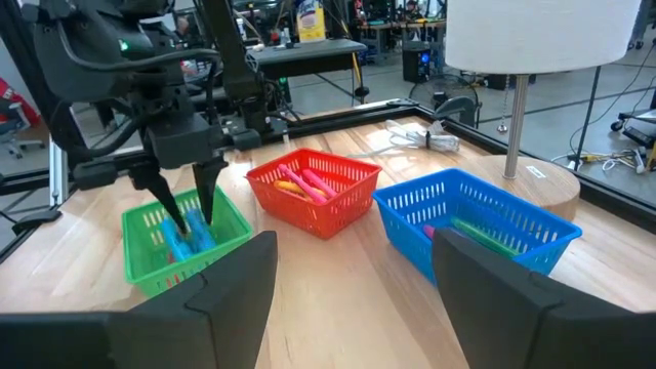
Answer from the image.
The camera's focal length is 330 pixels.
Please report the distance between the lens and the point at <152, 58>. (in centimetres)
Approximately 27.4 cm.
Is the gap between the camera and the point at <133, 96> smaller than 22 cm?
No.
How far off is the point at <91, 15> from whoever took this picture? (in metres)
Approximately 0.235 m.
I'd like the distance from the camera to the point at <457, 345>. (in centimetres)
Approximately 24.9 cm.
